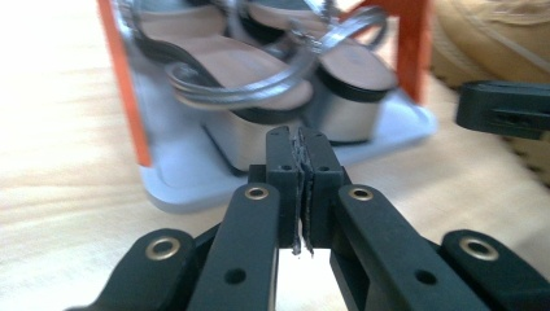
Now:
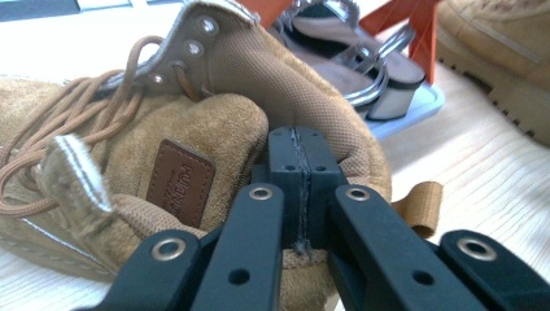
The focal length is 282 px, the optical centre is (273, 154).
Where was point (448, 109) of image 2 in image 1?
[440, 140]
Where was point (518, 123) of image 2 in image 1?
[536, 171]
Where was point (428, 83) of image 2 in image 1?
[413, 101]
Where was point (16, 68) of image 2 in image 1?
out of view
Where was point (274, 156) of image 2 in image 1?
moved
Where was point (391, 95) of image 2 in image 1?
[345, 107]
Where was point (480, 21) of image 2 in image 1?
[496, 28]
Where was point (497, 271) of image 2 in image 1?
on the gripper
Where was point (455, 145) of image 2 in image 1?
[442, 192]
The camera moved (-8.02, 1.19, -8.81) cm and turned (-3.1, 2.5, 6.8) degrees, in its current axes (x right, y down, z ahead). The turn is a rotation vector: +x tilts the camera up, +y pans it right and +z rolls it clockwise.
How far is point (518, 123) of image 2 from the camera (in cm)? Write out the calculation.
In image 1: (536, 171)
Lens distortion: small
Corrected for the turn = (536, 171) rotated by (3.1, -2.5, -6.8) degrees = (513, 126)
Parallax in x = 513 - 518 = -5 px, too small to triangulate
Estimated depth: about 34.6 cm
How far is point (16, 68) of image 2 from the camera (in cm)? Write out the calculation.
In image 1: out of view, so can't triangulate
Estimated depth: about 26.8 cm
